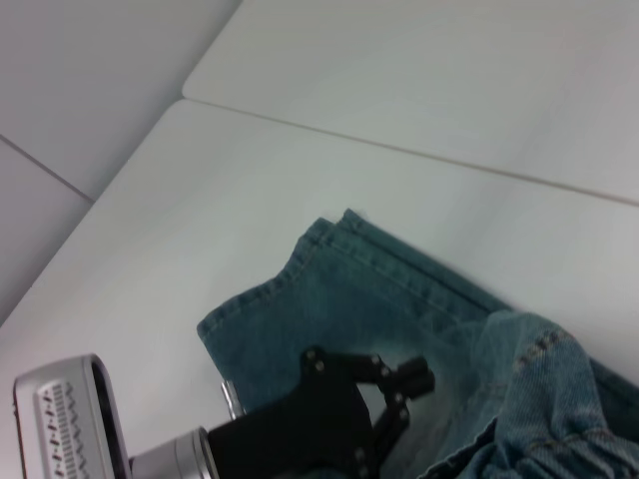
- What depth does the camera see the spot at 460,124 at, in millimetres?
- Somewhere near 569 millimetres.
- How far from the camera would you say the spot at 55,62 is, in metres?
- Roughly 0.759 metres.
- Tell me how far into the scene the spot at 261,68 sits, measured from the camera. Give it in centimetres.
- About 79.9 centimetres.
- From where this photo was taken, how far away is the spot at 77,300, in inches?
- Around 29.3 inches.
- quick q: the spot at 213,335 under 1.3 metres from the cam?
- yes
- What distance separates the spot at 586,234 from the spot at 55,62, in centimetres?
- 64.9 centimetres or so.
